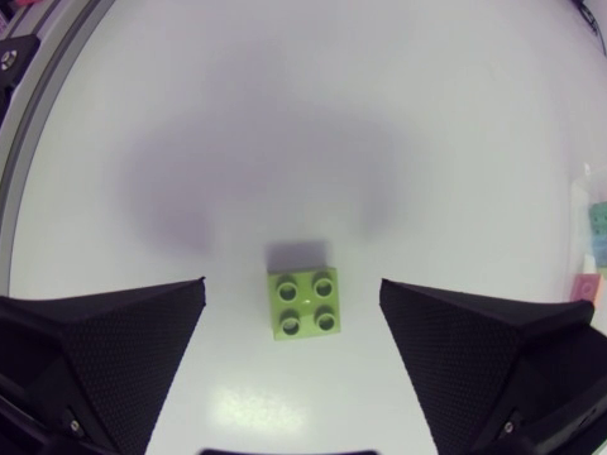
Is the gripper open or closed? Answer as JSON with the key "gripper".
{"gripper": "open"}
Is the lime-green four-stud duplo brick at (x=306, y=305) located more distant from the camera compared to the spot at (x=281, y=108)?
No.
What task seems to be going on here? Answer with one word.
Picking
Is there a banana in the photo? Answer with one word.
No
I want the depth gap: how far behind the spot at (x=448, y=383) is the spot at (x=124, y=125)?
Around 7.5 centimetres.
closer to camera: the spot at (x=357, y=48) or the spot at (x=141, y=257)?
The spot at (x=141, y=257).
